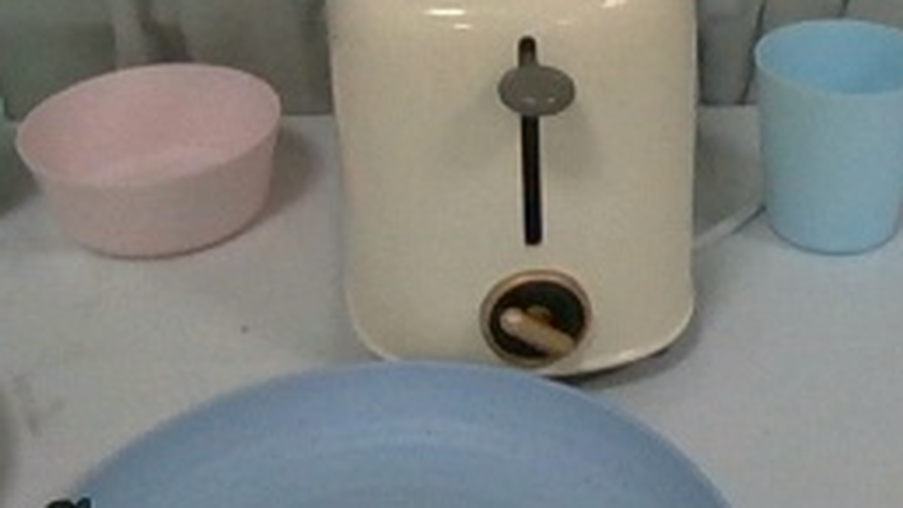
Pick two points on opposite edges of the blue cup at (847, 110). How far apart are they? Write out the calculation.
Physical size ≈ 10.5 cm
Endpoints: (847, 19), (847, 254)
Apparent size = 254 - 19 = 235 px
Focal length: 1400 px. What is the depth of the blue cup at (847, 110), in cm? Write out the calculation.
Depth = focal length * physical size / apparent size = 1400 * 10.5 / 235 = 62.6 cm
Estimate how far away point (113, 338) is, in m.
0.565
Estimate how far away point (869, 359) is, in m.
0.544
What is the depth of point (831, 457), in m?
0.496
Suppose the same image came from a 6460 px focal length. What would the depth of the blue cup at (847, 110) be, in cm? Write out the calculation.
Depth = focal length * physical size / apparent size = 6460 * 10.5 / 235 = 288.6 cm
